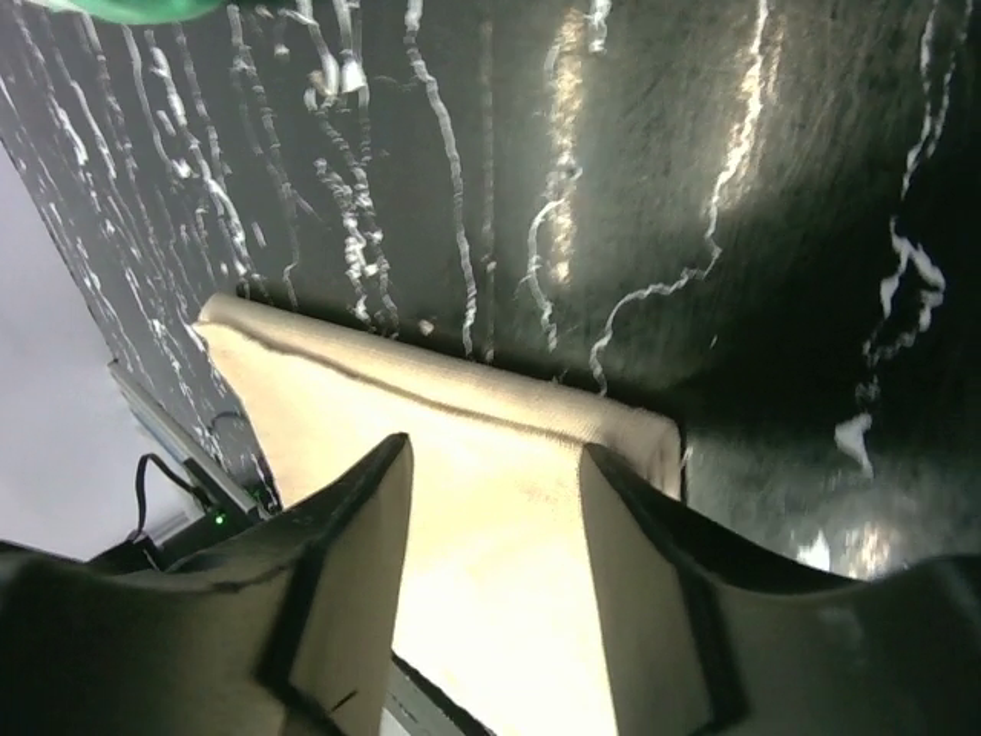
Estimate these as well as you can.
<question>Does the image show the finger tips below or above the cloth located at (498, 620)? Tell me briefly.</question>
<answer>In the image, the finger tips are above the cloth located at (498, 620).</answer>
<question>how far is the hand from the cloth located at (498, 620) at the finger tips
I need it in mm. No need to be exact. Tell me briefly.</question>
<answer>Approximately 134 mm.</answer>
